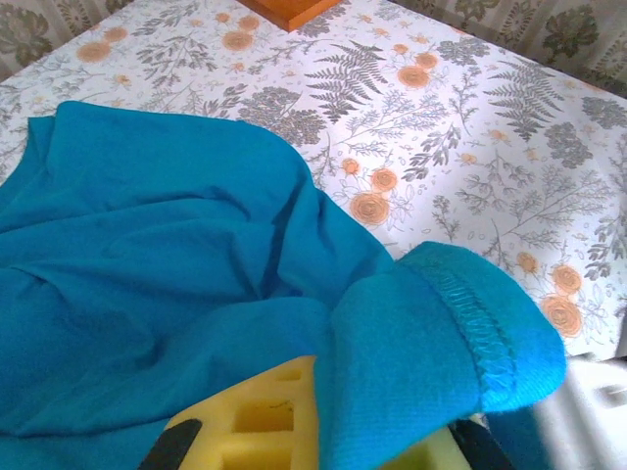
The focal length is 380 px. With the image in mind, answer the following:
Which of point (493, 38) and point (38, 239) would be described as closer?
point (38, 239)

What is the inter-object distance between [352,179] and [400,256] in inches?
3.87

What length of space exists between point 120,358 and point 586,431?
292 mm

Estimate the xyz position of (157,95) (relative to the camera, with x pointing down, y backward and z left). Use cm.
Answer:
(-16.6, -45.0, 18.9)

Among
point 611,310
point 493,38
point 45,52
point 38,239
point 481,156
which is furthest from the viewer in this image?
point 493,38

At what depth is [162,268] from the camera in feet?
1.026

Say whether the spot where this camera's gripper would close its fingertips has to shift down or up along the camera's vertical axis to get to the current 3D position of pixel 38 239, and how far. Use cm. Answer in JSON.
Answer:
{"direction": "up", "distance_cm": 3.1}

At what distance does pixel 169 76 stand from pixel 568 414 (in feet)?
1.658

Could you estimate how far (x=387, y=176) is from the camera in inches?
16.21

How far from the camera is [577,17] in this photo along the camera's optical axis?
19.92 inches

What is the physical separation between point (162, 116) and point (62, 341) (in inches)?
9.07

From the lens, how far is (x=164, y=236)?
32.2 cm

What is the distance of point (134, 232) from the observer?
0.318m

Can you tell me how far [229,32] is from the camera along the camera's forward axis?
0.513 meters

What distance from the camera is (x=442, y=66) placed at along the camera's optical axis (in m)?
0.506

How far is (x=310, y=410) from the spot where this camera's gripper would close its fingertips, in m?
0.028

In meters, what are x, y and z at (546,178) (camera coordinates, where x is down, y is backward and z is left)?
(-0.064, -0.424, -0.257)

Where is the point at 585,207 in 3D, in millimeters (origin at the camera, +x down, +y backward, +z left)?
(-31, -408, -290)

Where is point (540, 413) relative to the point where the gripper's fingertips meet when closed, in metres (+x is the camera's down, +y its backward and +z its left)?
(0.013, -0.007, -0.058)

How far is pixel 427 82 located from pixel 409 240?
9.31 inches

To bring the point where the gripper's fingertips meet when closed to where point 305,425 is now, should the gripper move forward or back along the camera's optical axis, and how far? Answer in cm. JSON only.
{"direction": "back", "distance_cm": 3.2}

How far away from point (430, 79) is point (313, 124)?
0.176 meters

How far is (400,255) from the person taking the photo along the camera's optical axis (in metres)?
0.367

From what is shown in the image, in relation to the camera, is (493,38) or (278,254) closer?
(278,254)

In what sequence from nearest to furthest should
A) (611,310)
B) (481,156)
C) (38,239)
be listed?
(38,239), (611,310), (481,156)

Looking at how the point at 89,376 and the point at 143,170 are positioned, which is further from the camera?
the point at 143,170

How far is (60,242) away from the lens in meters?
0.312
